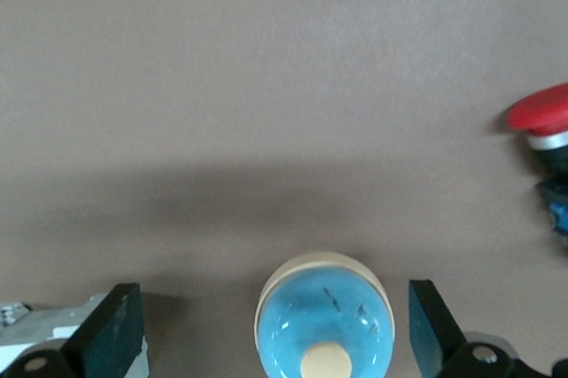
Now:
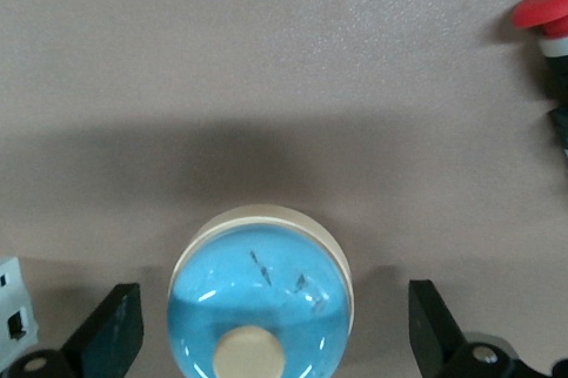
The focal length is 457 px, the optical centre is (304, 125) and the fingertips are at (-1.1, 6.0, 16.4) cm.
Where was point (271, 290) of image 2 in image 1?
[340, 316]
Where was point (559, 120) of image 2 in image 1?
[543, 191]
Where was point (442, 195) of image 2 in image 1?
[459, 244]
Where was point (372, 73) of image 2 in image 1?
[407, 153]
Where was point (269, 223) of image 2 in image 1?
[334, 266]
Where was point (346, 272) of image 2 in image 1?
[388, 305]
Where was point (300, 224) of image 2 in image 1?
[356, 268]
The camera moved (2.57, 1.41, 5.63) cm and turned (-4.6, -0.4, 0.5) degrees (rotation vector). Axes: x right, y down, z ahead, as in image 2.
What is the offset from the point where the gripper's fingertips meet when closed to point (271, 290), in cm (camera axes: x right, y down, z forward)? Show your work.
Match in image 1: (340, 316)
Lens distortion: small
Without the rotation = (340, 316) rotated by (4.6, 0.4, -0.5) degrees = (344, 274)
Disparity in x = 344 - 271 = 73 px
Pixels from centre = 344 - 304 = 40 px
Depth = (focal length * move right - pixels from centre * move ahead) / disparity = (457 * 2.57 - 40 * 5.63) / 73 = (1174.49 - 225.2) / 73 = 949.29 / 73 = 13.0 cm
Right of the camera = (x - centre x) * depth / focal length = (271 - 304) * 13.0 / 457 = -0.9 cm
Down from the camera = (y - centre y) * depth / focal length = (290 - 125) * 13.0 / 457 = 4.7 cm
Offset = (right, down, depth) - fingertips = (-0.9, 4.7, 13.0) - (-1.1, 6.0, 16.4) = (0.2, -1.3, -3.4) cm
Would the fingertips close on that exact spot? maybe
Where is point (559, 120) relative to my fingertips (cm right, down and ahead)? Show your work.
Match in image 1: (543, 191)
Lens distortion: small
Without the rotation = (543, 191) rotated by (4.6, 0.4, -0.5) degrees = (546, 152)
Disparity in y = 152 - 120 = 32 px
Pixels from centre = 152 - 125 = 27 px
Depth = (focal length * move down - pixels from centre * move ahead) / disparity = (457 * 1.41 - 27 * 5.63) / 32 = (644.37 - 152.01) / 32 = 492.36 / 32 = 15.4 cm
Right of the camera = (x - centre x) * depth / focal length = (559 - 304) * 15.4 / 457 = 8.6 cm
Down from the camera = (y - centre y) * depth / focal length = (120 - 125) * 15.4 / 457 = -0.2 cm
Offset = (right, down, depth) - fingertips = (8.6, -0.2, 15.4) - (-1.1, 6.0, 16.4) = (9.7, -6.2, -1.0) cm
Would the fingertips close on that exact spot? no
